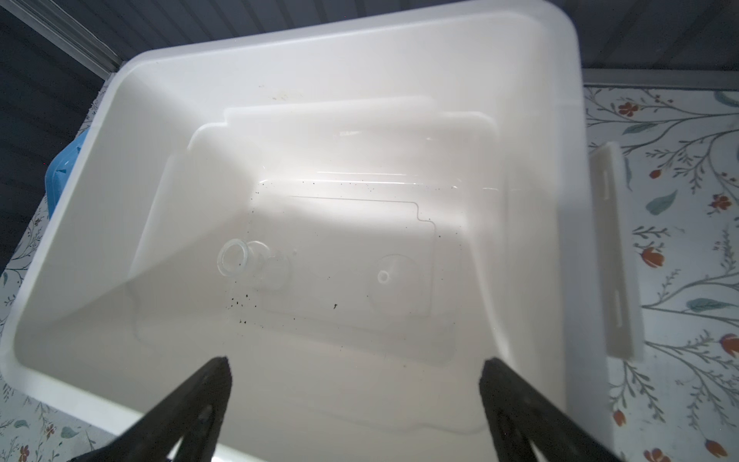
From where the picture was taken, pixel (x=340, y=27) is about 164 mm away.
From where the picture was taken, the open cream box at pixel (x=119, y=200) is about 220 mm away.
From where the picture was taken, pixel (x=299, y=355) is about 288 mm away.
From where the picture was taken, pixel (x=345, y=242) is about 308 mm away.
